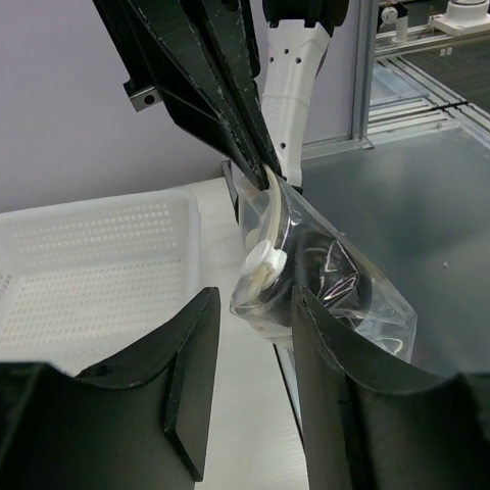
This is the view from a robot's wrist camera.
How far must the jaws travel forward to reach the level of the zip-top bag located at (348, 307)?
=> 1.1 centimetres
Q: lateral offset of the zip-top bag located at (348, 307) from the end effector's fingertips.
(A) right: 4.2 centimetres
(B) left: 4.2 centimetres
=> (A) right: 4.2 centimetres
